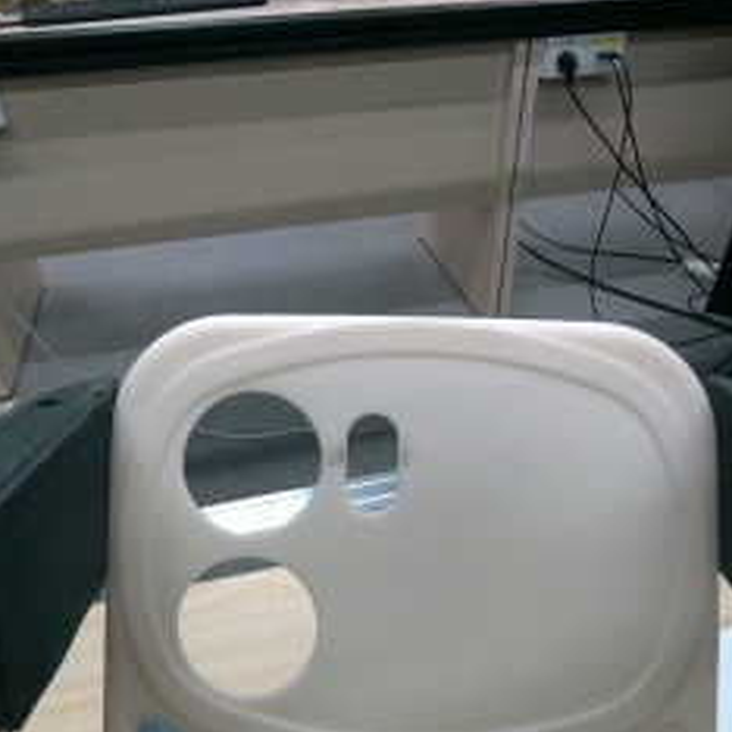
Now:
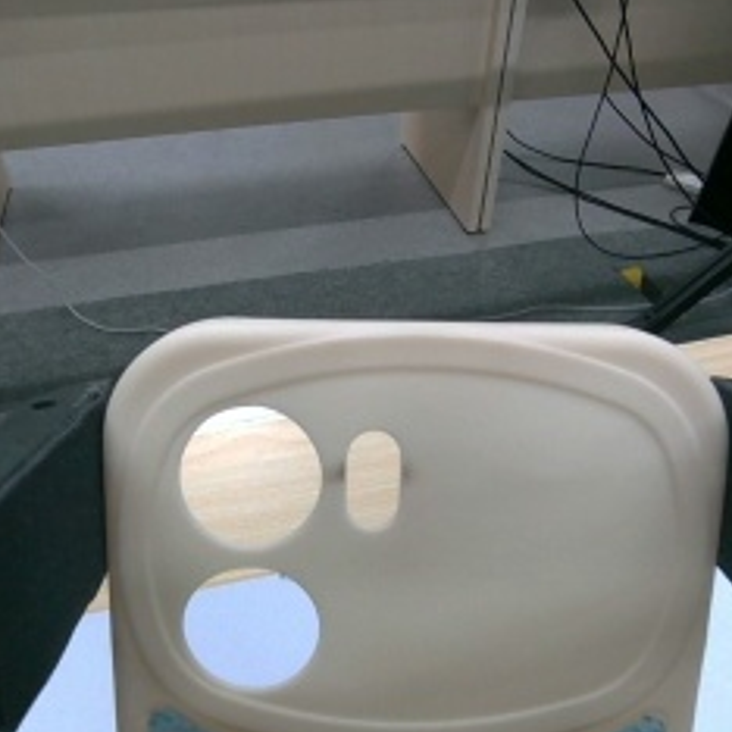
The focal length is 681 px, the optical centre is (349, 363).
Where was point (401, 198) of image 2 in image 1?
[420, 291]
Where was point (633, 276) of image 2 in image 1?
hidden
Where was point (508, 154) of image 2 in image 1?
[523, 245]
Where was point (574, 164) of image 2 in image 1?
[588, 253]
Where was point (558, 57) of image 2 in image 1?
[567, 158]
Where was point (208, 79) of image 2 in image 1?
[232, 188]
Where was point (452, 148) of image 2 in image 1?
[467, 243]
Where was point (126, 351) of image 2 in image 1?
hidden
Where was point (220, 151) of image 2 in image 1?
[244, 248]
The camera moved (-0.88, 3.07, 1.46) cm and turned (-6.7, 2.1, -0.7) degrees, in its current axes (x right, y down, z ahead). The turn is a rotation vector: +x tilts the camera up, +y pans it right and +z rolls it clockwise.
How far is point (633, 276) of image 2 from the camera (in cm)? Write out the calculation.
Match in image 1: hidden, so can't triangulate
Depth by eye ≈ 152.8 cm
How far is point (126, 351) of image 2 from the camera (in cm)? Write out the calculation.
Match in image 1: hidden, so can't triangulate
Depth by eye ≈ 136.4 cm
